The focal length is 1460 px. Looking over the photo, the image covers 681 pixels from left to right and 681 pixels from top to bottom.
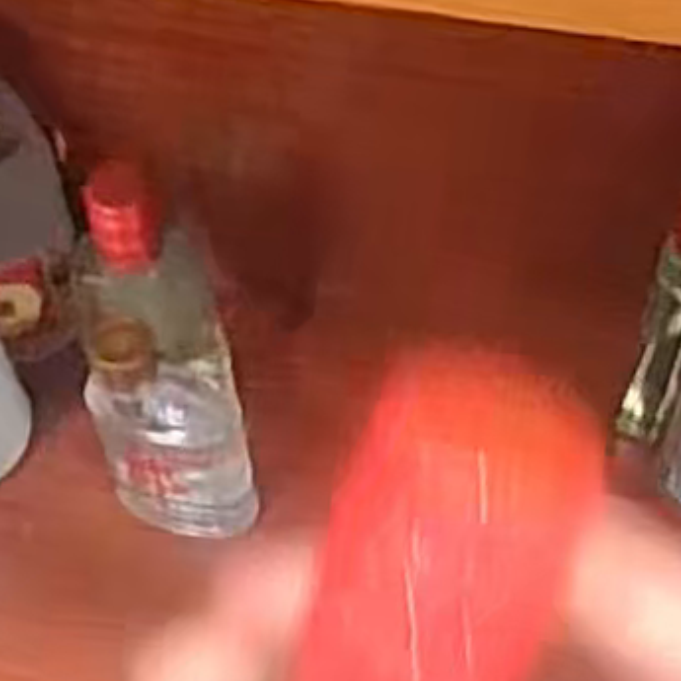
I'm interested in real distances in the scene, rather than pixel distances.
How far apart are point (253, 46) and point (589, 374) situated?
9.20 inches

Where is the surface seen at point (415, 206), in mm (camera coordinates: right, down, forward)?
(38, -66, 742)

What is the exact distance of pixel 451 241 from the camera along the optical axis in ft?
2.456

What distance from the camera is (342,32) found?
71.0cm

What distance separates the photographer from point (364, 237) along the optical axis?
74.5 cm

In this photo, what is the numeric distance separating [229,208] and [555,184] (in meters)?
0.161

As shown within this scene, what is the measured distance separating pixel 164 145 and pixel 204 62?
0.042m

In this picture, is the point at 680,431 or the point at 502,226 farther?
the point at 502,226

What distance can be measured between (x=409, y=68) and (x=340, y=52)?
34 millimetres

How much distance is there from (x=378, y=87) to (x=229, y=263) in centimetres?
11.1

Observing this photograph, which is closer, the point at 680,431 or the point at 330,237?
the point at 680,431

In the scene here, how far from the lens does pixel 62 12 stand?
67.8 centimetres

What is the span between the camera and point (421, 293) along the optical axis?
75.6 centimetres

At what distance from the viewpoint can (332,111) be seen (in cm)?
72.3

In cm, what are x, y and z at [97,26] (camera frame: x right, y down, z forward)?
(-10.8, -13.9, 68.5)

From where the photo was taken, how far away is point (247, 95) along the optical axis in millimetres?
713

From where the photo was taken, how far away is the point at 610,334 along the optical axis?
29.68 inches

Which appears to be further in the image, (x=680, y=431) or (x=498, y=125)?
(x=498, y=125)

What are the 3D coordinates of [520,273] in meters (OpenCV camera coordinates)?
(0.092, -0.034, 0.753)

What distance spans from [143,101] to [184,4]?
0.155 feet

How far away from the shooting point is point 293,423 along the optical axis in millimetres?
763
